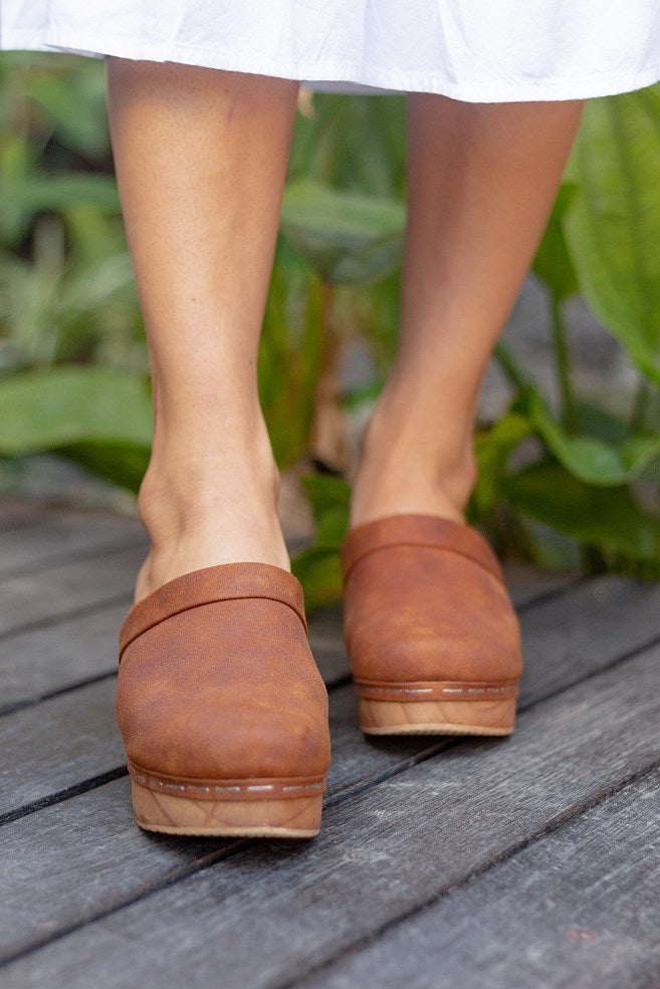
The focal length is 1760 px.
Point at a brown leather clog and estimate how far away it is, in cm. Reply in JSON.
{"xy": [223, 706], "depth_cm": 84.9}
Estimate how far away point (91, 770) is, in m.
0.954
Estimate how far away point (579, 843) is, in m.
0.875
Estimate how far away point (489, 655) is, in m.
0.976
